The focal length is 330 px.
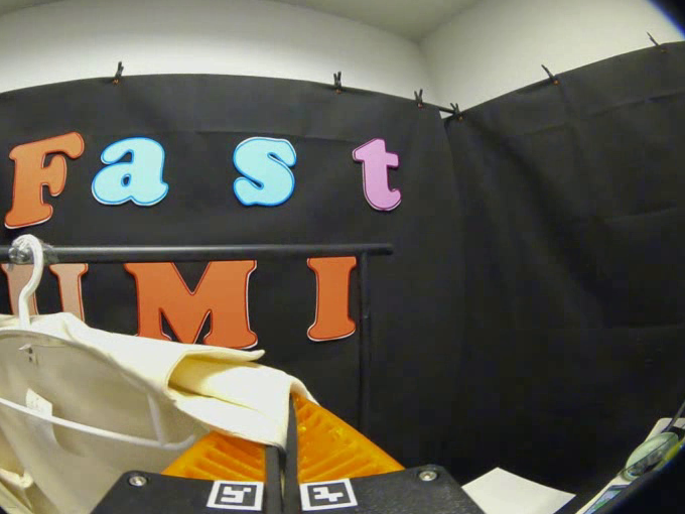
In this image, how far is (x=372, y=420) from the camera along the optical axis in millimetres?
1073

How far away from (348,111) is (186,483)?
130.8 cm

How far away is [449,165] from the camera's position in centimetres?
133.3

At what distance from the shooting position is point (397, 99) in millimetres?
1286

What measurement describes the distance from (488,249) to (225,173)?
1.071m

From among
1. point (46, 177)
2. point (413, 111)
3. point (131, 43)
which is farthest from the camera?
point (413, 111)

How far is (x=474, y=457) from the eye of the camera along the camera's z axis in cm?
109.4

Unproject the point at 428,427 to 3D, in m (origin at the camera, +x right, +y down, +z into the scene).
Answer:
(0.415, 0.827, 1.181)

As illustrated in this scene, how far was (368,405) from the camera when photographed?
1.556 feet

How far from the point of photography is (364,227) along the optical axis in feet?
3.605

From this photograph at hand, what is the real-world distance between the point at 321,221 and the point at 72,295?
83.2cm

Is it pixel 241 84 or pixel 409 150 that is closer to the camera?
pixel 241 84

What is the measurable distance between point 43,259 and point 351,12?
2057 mm

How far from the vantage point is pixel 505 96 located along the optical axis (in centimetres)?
116.9

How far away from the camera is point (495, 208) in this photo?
1.251 metres

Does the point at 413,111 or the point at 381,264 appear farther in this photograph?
the point at 413,111

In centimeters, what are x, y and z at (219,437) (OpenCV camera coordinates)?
(-4.1, 7.7, 9.5)
